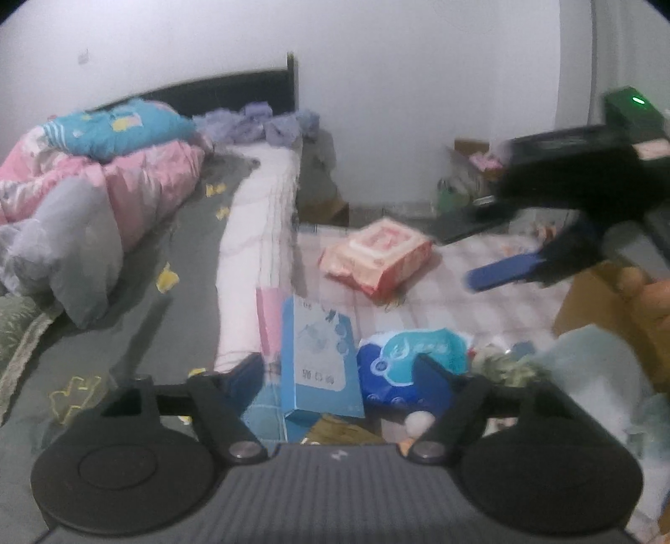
Pixel (140, 387) is how far from the camera, in inches?
3.2 inches.
Guess how far pixel (522, 337) is from the lens. In inches, please.
15.0 inches.
dist pixel (522, 337) to pixel (380, 53), in inches?
69.0 inches.
Depth of pixel (176, 127) from the viewer, in inches?
32.7 inches.
Give me the depth of pixel (442, 267). In inches, please.
20.9 inches.
Compute the depth of pixel (422, 189) in camera coordinates. In inches, please.
76.6 inches.
camera to pixel (173, 308) distance pls
In inches, please.
14.5 inches.
Find the depth of pixel (380, 53). In inches, please.
56.1 inches.
